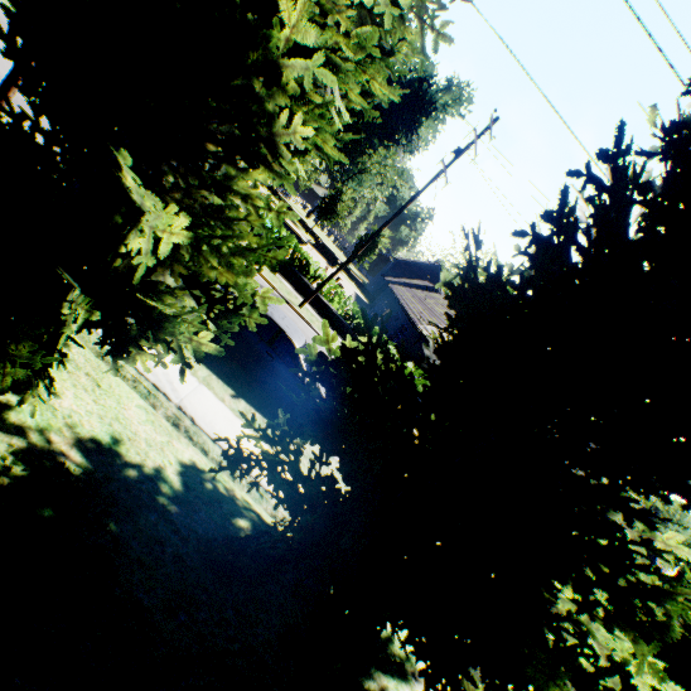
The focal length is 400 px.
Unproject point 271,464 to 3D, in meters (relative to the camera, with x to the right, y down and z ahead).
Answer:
(-1.03, 1.63, 5.57)

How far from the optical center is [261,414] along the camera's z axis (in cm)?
929

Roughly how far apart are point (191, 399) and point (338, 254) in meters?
67.2

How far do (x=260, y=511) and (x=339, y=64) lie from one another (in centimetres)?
633

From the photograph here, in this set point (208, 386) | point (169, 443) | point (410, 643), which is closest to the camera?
point (410, 643)

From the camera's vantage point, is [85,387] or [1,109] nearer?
[1,109]

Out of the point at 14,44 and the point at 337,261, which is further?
the point at 337,261

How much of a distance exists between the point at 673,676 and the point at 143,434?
28.6 ft

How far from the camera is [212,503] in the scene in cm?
574

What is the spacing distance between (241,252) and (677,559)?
52.5 meters

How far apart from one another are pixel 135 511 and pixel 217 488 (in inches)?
63.3

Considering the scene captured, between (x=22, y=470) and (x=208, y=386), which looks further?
(x=208, y=386)

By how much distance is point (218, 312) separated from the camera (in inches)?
202

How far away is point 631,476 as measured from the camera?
401 centimetres

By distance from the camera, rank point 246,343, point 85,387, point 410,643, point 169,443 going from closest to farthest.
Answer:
point 410,643
point 85,387
point 169,443
point 246,343

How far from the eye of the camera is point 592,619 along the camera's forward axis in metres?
3.29

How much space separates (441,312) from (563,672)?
30239mm

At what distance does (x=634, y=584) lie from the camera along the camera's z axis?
3.16 metres

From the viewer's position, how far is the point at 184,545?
4.77 meters

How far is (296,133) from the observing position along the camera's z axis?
11.5ft

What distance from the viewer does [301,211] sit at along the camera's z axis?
77.1 m

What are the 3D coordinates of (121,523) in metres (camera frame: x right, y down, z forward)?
(-2.40, 1.90, 4.31)

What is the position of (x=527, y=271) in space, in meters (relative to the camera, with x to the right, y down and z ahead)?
(2.58, -1.06, 5.76)
